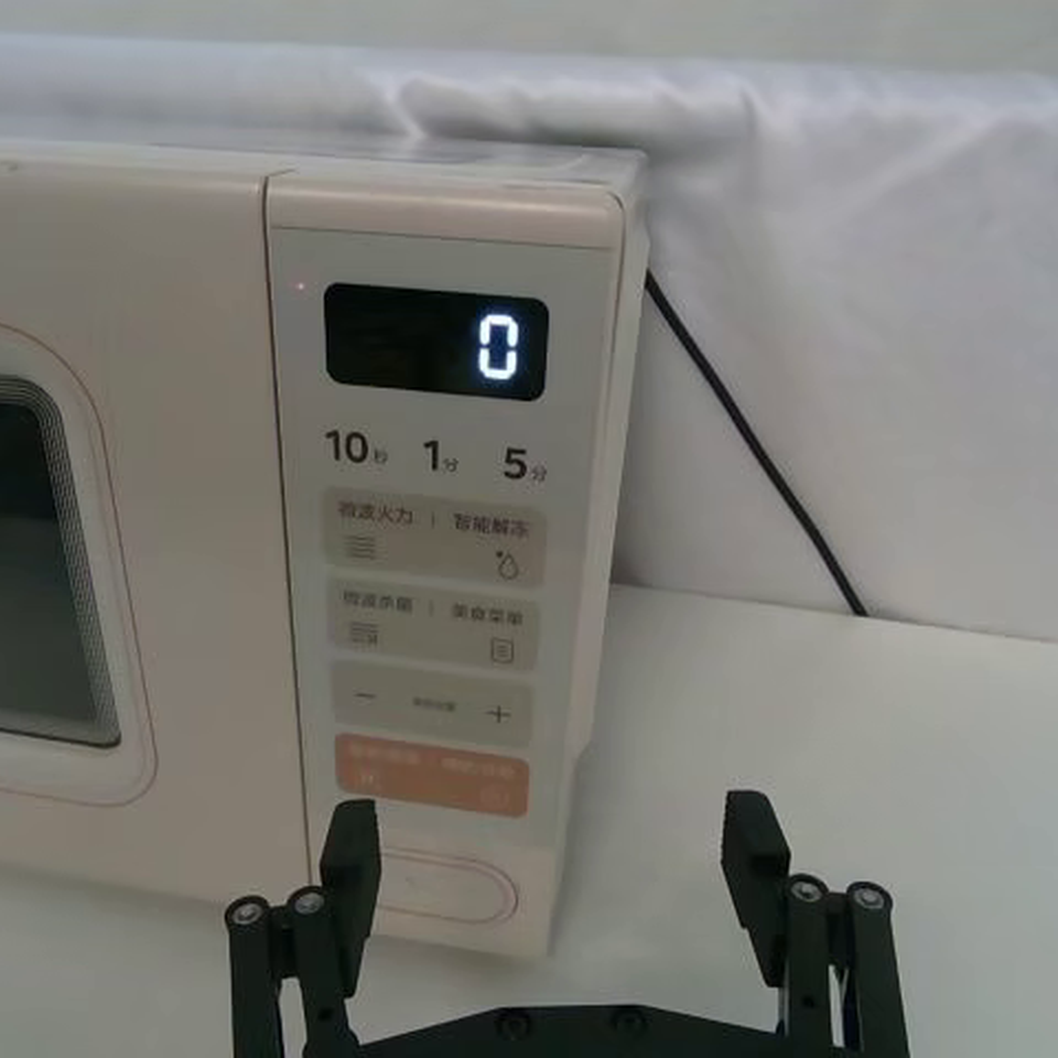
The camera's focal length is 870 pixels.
Input: Please tell me how long the orange rectangular key located at <430, 781> is. Answer in cm. Reply in plain English.
Output: The actual length of the orange rectangular key located at <430, 781> is close to 6.1cm.
Input: Camera distance of the wide pill-shaped cream button located at <446, 889> in cm? Reply in plain English.
Output: Looking through the camera, the wide pill-shaped cream button located at <446, 889> is about 28.9cm away.
